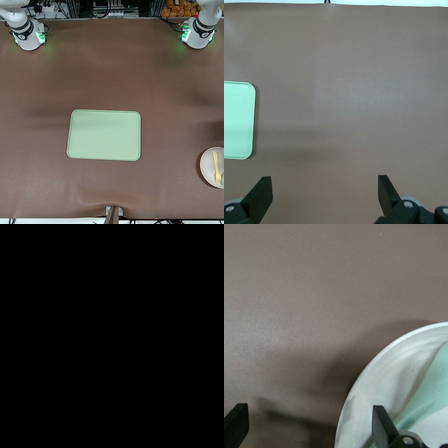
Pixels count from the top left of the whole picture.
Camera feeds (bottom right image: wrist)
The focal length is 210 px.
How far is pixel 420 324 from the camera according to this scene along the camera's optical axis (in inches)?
7.75

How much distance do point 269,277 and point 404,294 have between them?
0.12 meters

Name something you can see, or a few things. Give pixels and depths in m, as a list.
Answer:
- spoon (441,378): 0.169 m

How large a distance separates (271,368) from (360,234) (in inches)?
5.82

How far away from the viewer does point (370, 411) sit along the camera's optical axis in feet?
0.58

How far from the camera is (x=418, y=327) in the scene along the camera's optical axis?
0.20 m

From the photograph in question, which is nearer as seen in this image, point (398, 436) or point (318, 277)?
point (398, 436)

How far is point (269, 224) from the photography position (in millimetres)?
189

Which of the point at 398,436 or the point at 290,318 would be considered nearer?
the point at 398,436

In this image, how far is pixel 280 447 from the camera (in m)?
0.17

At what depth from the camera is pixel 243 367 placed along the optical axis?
0.17 metres

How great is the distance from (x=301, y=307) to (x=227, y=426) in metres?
0.11

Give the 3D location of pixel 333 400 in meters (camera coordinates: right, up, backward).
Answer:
(-0.002, -0.055, -0.179)

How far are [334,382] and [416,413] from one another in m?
0.07

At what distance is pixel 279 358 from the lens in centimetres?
17.6

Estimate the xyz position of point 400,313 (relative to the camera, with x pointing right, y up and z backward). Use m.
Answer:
(0.059, 0.021, -0.195)

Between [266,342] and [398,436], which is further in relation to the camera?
[266,342]

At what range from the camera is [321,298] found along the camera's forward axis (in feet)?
0.61
